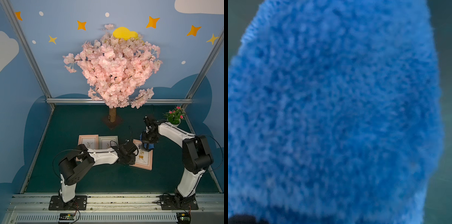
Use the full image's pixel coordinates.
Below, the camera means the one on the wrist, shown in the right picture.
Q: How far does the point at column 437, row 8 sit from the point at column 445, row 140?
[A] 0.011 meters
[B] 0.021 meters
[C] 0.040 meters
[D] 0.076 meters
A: [D] 0.076 meters
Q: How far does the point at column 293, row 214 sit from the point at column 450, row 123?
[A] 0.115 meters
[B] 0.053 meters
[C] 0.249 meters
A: [A] 0.115 meters
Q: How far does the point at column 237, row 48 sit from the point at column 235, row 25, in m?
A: 0.013 meters
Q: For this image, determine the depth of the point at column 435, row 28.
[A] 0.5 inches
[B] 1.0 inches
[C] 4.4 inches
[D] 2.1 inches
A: [C] 4.4 inches
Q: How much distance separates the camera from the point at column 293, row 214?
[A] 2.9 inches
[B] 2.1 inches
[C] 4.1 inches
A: [B] 2.1 inches
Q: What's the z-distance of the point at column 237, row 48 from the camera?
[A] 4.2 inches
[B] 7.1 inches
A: [A] 4.2 inches
